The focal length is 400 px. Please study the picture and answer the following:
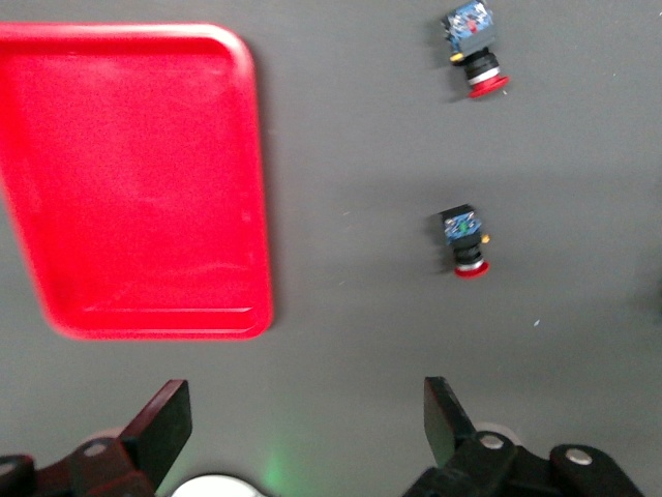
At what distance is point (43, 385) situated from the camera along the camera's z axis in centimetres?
54.0

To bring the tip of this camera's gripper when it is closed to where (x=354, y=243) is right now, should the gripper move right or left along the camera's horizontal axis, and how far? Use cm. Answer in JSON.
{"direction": "right", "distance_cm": 3.3}

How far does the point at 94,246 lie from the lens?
1.510 ft

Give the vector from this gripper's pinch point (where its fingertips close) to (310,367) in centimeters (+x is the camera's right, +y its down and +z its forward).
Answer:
(-2.0, 8.7, 36.0)

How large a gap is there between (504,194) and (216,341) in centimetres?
38.6

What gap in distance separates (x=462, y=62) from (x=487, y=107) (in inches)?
2.08

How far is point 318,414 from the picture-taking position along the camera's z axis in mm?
556

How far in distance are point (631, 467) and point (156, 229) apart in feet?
2.434

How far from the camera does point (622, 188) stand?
43.1 centimetres

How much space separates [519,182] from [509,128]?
5.9cm

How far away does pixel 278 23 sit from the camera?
37.3 centimetres

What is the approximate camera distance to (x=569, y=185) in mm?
430

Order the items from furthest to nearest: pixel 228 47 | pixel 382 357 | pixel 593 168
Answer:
1. pixel 382 357
2. pixel 593 168
3. pixel 228 47

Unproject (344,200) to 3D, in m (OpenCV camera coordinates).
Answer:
(0.012, -0.057, 0.439)

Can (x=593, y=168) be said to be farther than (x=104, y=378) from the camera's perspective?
No

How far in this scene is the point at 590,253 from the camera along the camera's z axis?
1.511 feet

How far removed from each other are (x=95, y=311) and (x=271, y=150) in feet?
0.978

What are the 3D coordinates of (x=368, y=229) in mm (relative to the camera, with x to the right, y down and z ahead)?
(39, -27, 451)

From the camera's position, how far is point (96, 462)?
99 mm

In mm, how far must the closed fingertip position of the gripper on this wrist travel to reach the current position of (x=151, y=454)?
63

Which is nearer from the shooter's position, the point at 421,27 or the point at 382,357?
the point at 421,27

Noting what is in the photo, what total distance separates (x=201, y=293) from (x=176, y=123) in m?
0.195

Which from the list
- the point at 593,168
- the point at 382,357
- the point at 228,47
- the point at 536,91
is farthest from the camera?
the point at 382,357

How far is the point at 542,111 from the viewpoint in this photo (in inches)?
15.83

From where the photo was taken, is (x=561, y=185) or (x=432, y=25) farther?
(x=561, y=185)

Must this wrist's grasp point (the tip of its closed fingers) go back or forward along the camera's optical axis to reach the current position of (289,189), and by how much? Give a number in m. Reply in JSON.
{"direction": "forward", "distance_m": 0.270}

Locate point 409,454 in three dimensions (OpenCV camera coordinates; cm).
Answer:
(11.0, 29.4, 58.4)
